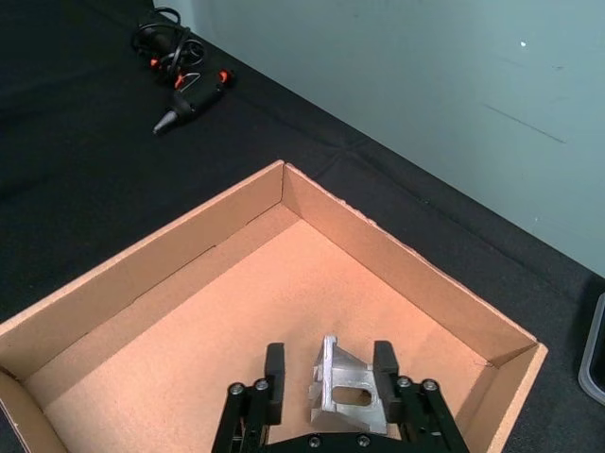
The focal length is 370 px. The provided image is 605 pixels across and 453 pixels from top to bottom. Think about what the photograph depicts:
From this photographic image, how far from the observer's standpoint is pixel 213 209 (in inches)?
9.38

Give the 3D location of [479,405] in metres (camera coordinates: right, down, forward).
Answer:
(0.099, 0.100, 0.206)

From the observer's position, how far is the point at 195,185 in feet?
0.989

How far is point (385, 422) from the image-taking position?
19.0 cm

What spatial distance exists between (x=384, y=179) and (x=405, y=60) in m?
0.360

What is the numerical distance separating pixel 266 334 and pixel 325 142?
202mm

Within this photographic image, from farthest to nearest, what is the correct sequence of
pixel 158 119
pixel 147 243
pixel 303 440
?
pixel 158 119, pixel 147 243, pixel 303 440

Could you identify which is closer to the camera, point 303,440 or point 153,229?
point 303,440

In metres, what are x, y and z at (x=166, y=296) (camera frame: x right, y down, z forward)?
(-0.084, 0.044, 0.232)

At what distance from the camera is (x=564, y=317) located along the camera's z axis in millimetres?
258

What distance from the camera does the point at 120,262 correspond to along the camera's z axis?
202 millimetres

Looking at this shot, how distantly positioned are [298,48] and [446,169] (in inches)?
14.85

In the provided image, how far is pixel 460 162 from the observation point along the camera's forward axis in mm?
619

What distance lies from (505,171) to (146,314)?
1.823ft

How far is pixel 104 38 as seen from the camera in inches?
17.31

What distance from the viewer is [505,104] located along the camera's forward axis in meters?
0.522

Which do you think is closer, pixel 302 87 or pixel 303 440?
pixel 303 440

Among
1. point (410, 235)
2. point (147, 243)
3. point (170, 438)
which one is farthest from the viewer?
point (410, 235)

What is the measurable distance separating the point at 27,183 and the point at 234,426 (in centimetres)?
26.7

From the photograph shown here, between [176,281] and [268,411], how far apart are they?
136mm

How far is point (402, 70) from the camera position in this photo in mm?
605

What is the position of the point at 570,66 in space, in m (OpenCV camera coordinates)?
(0.326, -0.196, 0.448)

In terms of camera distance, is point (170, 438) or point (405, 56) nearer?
point (170, 438)
